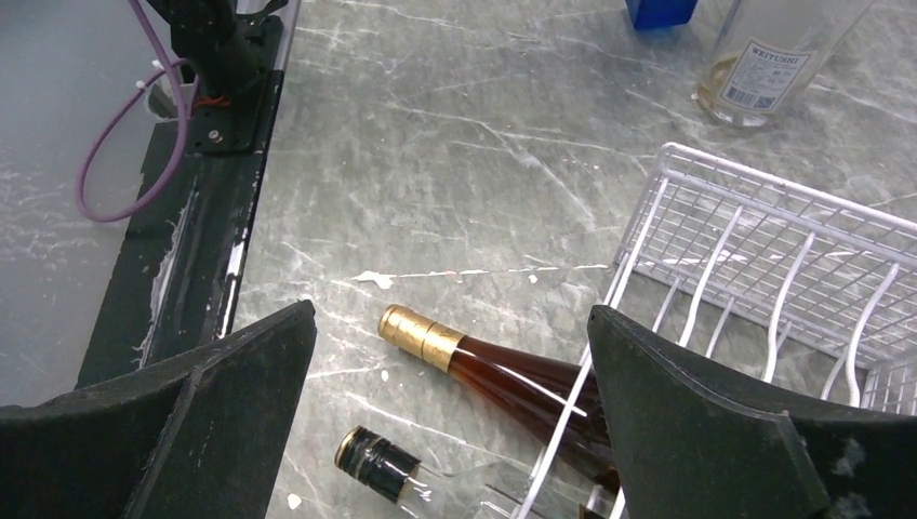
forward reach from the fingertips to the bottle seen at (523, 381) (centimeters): 5.3
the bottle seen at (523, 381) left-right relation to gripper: right
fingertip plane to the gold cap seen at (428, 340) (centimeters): 8.7
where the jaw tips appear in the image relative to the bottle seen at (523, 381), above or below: above
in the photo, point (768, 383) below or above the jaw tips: below
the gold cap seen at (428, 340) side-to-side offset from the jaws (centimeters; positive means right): -2.2
